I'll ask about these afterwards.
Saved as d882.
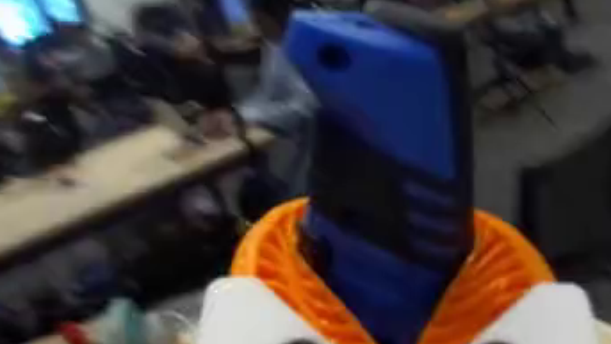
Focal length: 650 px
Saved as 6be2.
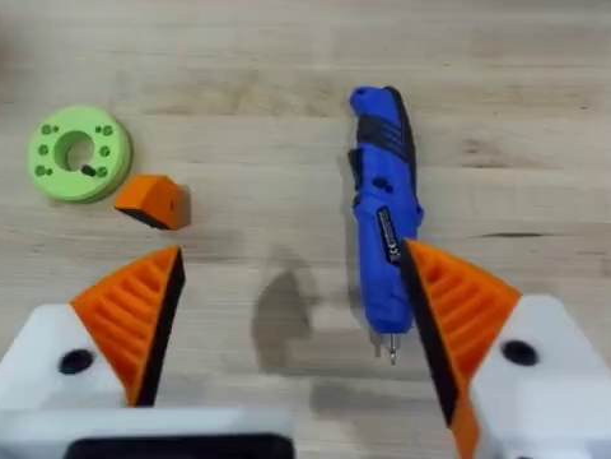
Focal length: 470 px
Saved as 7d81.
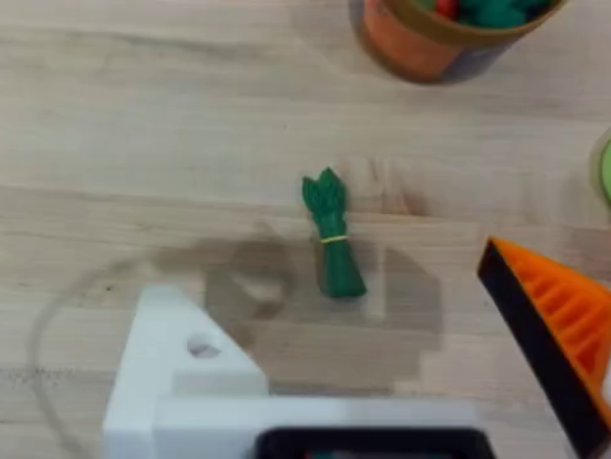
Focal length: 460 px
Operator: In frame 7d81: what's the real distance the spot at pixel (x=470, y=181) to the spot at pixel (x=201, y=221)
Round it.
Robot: 0.2 m.
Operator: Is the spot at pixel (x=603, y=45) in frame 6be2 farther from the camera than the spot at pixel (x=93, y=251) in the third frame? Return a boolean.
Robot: True
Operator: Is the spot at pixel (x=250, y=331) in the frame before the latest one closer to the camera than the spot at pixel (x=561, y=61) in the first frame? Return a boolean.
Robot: True
